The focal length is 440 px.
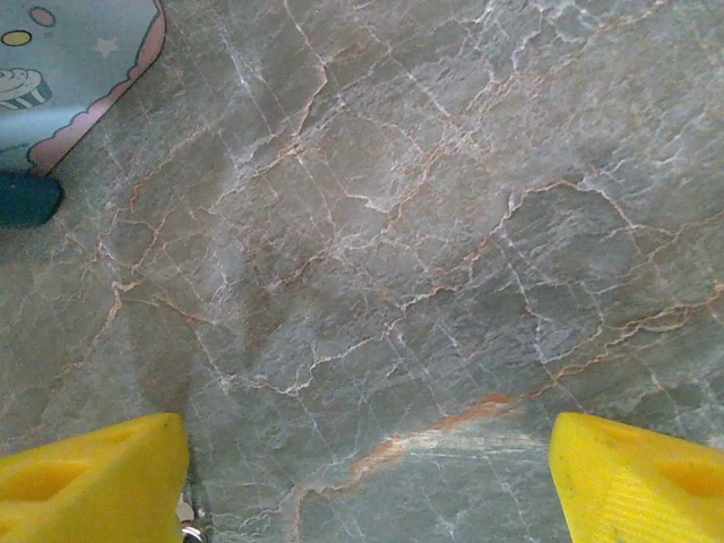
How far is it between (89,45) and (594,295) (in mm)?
143

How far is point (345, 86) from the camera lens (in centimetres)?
11.2

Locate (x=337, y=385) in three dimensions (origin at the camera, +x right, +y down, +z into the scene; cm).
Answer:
(-0.8, 3.3, 12.6)

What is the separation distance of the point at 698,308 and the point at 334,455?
0.099 meters

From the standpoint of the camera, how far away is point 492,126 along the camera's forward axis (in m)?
0.100

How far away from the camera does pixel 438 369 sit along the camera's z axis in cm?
11.3

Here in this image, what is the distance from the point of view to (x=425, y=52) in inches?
4.07

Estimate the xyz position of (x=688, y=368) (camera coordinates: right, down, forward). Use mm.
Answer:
(68, 21, 92)

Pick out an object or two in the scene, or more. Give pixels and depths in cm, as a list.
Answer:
- padlock (25, 198): 15.0 cm

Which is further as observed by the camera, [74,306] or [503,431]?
[74,306]

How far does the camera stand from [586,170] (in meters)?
0.094

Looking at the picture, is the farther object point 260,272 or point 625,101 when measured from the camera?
point 260,272

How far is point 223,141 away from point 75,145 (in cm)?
6.5

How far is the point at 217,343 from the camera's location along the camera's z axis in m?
0.141

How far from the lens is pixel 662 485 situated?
0.062m

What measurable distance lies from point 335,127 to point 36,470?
93mm

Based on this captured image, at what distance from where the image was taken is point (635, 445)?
74mm
